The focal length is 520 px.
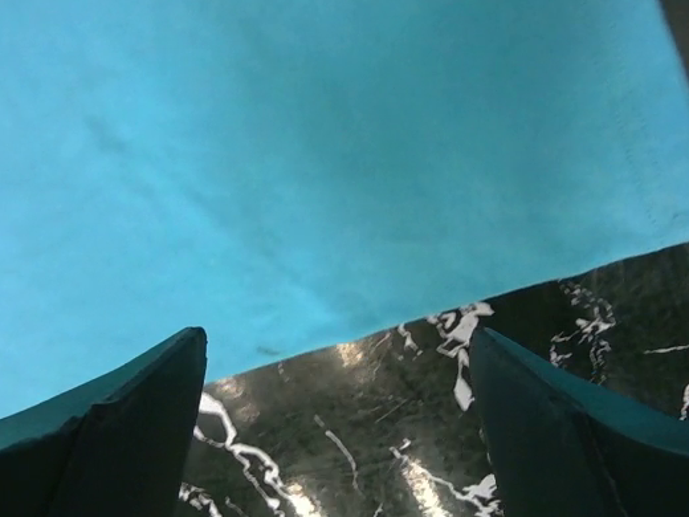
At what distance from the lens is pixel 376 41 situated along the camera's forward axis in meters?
0.177

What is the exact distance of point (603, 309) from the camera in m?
0.197

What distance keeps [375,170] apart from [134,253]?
114mm

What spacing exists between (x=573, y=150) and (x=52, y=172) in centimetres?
20.8

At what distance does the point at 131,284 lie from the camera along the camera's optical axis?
23.5cm

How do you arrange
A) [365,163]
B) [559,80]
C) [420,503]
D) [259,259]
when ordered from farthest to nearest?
1. [420,503]
2. [259,259]
3. [365,163]
4. [559,80]

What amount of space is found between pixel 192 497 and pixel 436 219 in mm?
210

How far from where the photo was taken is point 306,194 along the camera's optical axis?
7.96 inches

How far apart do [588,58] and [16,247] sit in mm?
249

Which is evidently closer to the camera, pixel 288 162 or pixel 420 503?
pixel 288 162

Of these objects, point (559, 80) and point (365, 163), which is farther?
point (365, 163)

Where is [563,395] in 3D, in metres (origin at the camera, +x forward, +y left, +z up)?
(0.094, -0.040, -0.025)

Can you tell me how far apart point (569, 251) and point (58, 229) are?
8.47 inches

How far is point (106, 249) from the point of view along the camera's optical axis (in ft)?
0.756

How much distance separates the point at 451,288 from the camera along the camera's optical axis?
0.674ft

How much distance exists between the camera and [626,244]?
18.6 centimetres

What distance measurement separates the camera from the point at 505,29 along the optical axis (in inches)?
6.60

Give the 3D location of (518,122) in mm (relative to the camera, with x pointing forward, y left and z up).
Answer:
(178, -59, 46)

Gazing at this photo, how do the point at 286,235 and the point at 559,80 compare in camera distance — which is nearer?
the point at 559,80

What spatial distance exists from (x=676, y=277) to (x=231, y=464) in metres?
0.222

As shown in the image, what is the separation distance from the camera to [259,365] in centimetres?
23.8

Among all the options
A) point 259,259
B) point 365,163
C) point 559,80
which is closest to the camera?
point 559,80

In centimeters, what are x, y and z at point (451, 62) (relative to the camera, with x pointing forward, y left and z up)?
(17.5, -3.6, 6.5)
